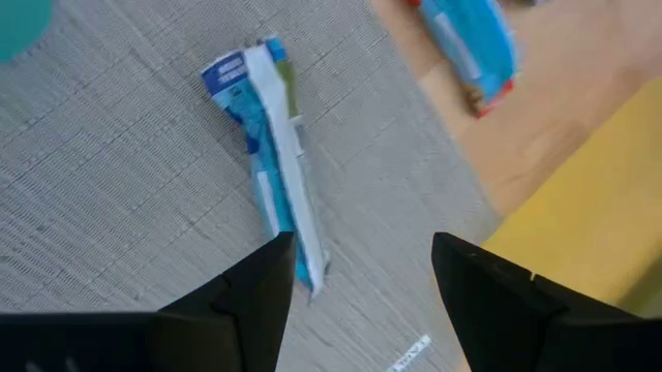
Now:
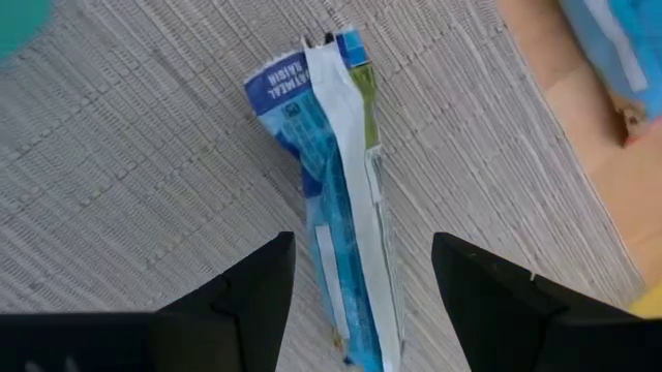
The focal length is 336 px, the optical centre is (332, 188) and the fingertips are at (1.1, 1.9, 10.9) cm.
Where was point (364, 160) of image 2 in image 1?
[289, 126]
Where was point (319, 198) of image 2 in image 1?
[258, 153]
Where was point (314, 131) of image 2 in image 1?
[252, 106]
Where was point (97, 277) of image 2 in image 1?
[92, 220]
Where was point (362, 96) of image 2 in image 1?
[284, 82]
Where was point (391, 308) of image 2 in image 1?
[316, 238]
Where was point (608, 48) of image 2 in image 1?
[453, 49]
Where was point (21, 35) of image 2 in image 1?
[29, 37]
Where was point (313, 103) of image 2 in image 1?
[251, 86]
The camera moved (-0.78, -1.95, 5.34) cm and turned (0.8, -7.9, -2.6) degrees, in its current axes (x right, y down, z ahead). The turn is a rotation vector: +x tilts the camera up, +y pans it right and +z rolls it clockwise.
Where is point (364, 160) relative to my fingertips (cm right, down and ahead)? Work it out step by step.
In image 1: (289, 126)
Lens distortion: small
With the camera's turn undone = (289, 126) rotated by (-0.8, 7.9, 2.6) degrees = (338, 130)
Disparity in y = 130 - 160 = -30 px
Pixels from centre = 130 - 188 = -58 px
Depth = (focal length × move down - pixels from centre × move ahead) / disparity = (336 × (-1.95) - (-58) × 5.34) / (-30) = (-655.2 - (-309.72)) / (-30) = -345.48 / (-30) = 11.5 cm
Right of the camera = (x - centre x) × depth / focal length = (364 - 332) × 11.5 / 336 = 1.1 cm
Down from the camera = (y - centre y) × depth / focal length = (160 - 188) × 11.5 / 336 = -1.0 cm
Offset = (right, down, depth) - fingertips = (1.1, -1.0, 11.5) - (1.1, 1.9, 10.9) = (0.0, -2.9, 0.6) cm
Between the fingers? no
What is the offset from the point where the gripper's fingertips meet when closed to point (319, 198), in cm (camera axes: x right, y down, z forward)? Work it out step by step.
In image 1: (258, 153)
Lens distortion: small
With the camera's turn undone = (258, 153) rotated by (-0.8, 7.9, 2.6) degrees = (307, 156)
Disparity in y = 156 - 198 = -42 px
Pixels from centre = 156 - 188 = -32 px
Depth = (focal length × move down - pixels from centre × move ahead) / disparity = (336 × (-1.95) - (-32) × 5.34) / (-42) = (-655.2 - (-170.88)) / (-42) = -484.32 / (-42) = 11.5 cm
Right of the camera = (x - centre x) × depth / focal length = (319 - 332) × 11.5 / 336 = -0.4 cm
Down from the camera = (y - centre y) × depth / focal length = (198 - 188) × 11.5 / 336 = 0.3 cm
Offset = (right, down, depth) - fingertips = (-0.4, 0.3, 11.5) - (1.1, 1.9, 10.9) = (-1.5, -1.6, 0.6) cm
Between the fingers? maybe
